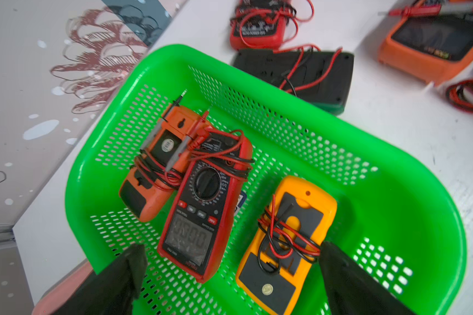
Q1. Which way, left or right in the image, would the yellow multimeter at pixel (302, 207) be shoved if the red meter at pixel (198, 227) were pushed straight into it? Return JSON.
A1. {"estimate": "right"}

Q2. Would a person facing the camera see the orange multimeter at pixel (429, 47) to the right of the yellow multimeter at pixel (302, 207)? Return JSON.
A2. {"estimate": "no"}

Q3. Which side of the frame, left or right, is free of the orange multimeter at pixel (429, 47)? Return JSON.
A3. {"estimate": "left"}

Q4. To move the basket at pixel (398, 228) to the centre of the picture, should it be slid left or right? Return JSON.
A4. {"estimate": "left"}

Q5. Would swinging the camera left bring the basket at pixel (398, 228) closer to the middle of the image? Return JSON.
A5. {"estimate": "no"}

